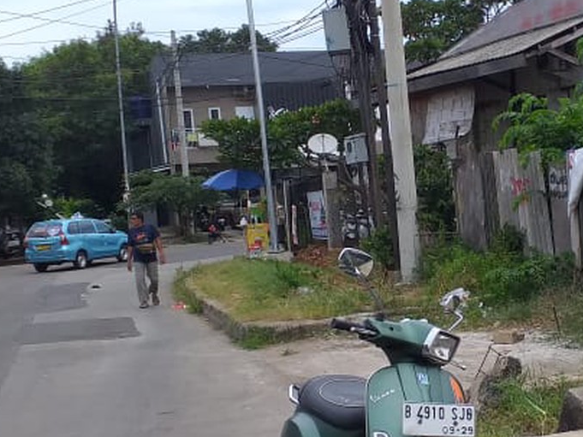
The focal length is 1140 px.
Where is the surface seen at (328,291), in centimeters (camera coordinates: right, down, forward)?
(55, 109, 1698)

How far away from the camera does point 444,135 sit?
70.3 ft

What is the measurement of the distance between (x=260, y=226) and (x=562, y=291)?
59.8 ft

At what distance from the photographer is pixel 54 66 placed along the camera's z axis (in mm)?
69359

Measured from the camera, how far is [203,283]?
2179cm

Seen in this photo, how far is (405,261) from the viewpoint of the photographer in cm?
1686

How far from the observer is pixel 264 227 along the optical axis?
30.3m

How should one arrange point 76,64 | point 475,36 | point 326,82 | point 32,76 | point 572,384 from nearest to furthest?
1. point 572,384
2. point 475,36
3. point 326,82
4. point 32,76
5. point 76,64

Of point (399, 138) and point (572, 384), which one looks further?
point (399, 138)

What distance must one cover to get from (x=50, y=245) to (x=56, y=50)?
136ft

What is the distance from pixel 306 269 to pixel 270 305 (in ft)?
16.3

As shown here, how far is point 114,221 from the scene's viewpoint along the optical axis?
53520 millimetres

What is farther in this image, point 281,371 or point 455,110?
point 455,110

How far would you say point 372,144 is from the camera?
18939 millimetres

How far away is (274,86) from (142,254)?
140 feet

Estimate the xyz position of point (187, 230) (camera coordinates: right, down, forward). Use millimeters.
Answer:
(-4551, 564, 51861)

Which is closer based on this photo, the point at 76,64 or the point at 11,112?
the point at 11,112

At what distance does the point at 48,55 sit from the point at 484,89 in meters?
57.7

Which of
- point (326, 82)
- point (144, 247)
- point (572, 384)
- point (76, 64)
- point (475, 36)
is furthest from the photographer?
point (76, 64)

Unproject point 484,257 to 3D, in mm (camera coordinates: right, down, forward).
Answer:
(2620, 528, 15243)

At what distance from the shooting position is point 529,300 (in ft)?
42.9

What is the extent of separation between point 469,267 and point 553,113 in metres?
2.78

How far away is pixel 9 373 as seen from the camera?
12.7 m
